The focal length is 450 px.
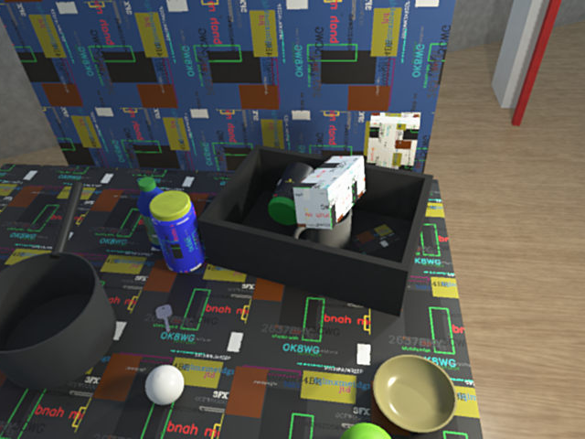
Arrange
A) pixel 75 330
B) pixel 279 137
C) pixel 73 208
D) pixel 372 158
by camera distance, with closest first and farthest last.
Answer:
pixel 75 330
pixel 73 208
pixel 372 158
pixel 279 137

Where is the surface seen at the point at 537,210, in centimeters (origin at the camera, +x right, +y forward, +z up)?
(120.3, 226.9, 4.3)

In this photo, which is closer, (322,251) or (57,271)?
(322,251)

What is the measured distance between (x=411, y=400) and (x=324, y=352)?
15.0 centimetres

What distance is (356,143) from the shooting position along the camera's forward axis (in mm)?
1312

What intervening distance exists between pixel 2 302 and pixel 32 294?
0.176ft

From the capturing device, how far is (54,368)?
0.69 m

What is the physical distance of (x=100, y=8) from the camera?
113.7 centimetres

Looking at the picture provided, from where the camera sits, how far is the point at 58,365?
2.265ft

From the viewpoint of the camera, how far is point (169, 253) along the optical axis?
0.85 meters

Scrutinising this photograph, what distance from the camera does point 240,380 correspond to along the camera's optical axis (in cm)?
71.7

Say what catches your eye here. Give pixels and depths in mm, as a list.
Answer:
- bowl [415,393]: 687 mm
- box [393,140]: 949 mm
- pot [43,312]: 828 mm

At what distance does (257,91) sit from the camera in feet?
4.06

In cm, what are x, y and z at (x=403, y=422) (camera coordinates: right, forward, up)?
(15.8, 64.9, -28.9)

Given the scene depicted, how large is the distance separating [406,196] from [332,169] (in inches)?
7.45

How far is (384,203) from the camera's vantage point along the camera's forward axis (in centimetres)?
96.1

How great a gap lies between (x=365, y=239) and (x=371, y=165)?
5.87 inches

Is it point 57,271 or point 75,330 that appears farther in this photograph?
point 57,271
